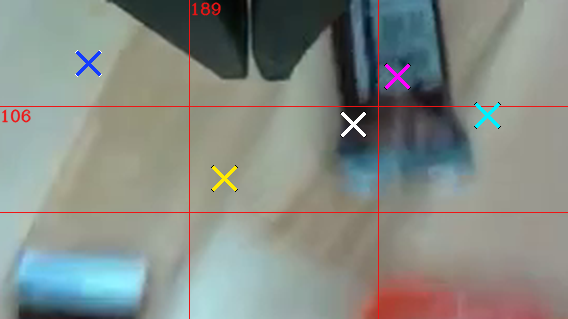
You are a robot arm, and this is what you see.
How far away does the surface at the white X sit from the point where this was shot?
0.165m
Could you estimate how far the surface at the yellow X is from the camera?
0.169m
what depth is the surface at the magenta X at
0.162m
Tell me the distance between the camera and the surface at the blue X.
0.178m
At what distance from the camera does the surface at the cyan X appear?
0.163m
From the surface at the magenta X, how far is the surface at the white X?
0.016m
